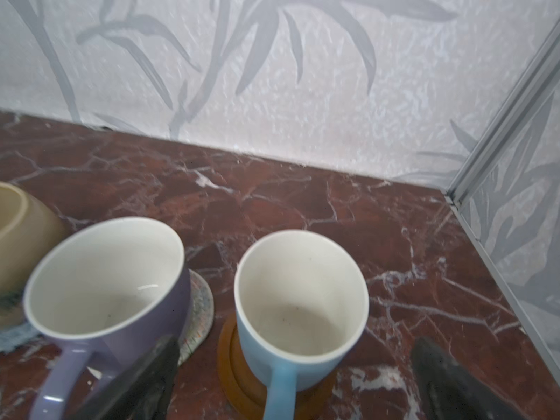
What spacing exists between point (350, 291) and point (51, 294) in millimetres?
196

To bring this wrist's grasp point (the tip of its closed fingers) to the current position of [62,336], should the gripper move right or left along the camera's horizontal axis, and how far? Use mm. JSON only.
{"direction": "left", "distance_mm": 120}

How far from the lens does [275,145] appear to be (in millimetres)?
495

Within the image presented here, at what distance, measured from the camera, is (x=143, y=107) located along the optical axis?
485 millimetres

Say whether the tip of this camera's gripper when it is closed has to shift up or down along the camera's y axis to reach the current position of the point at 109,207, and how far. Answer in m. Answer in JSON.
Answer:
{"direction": "up", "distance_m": 0.054}

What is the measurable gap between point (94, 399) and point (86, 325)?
0.518ft

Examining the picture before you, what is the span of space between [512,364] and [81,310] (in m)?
0.398

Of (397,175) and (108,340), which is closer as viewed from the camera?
(108,340)

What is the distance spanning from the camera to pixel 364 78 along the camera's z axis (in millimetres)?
403

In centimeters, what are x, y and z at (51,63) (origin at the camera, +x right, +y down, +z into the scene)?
(-41.9, -25.3, 45.8)

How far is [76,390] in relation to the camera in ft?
0.628

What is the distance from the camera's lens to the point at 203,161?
43.0 centimetres

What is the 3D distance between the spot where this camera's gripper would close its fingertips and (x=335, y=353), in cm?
4.0

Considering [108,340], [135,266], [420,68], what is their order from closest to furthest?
[108,340] < [135,266] < [420,68]

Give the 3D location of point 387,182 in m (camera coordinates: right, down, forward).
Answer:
(0.209, -0.050, 0.450)

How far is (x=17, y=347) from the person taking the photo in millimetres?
207

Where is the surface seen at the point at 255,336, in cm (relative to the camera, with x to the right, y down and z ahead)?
(-1.2, 6.1, 12.3)

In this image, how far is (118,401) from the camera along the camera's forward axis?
0.215 feet

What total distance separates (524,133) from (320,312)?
45.3cm

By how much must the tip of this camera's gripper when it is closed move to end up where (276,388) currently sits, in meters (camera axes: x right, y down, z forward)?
(-0.005, 0.031, 0.022)

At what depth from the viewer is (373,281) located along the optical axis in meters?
0.287

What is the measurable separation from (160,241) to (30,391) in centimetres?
14.0

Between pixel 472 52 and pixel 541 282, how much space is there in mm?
335

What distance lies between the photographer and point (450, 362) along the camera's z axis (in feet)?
0.238

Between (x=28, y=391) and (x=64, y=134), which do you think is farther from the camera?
(x=64, y=134)

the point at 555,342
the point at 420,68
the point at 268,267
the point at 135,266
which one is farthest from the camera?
the point at 420,68

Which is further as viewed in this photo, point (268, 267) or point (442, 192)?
point (442, 192)
